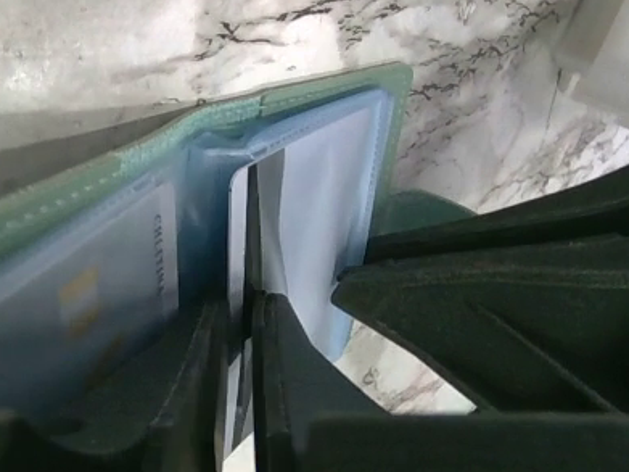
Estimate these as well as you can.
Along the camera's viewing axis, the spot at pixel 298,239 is 15.5 centimeters out.
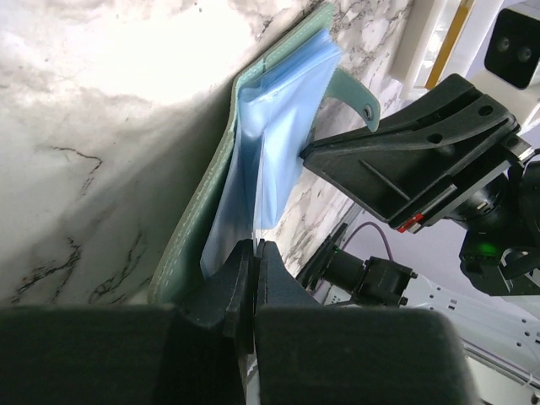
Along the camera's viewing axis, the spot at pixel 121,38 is 7.8 centimeters out.
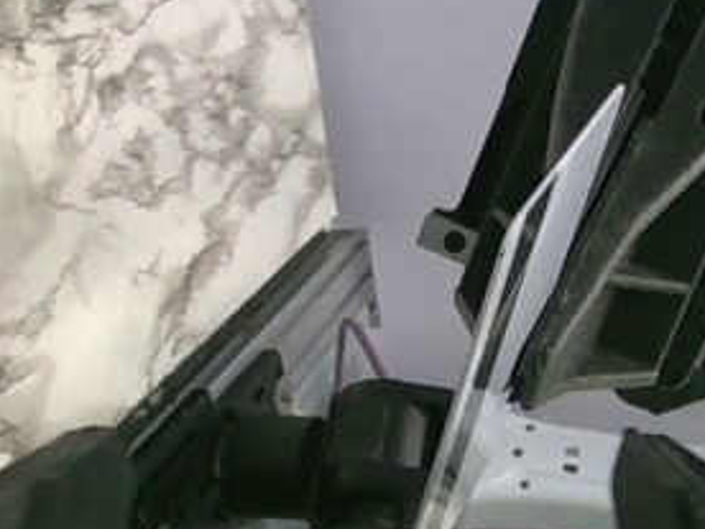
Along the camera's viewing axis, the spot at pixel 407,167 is 82.4 centimeters out.
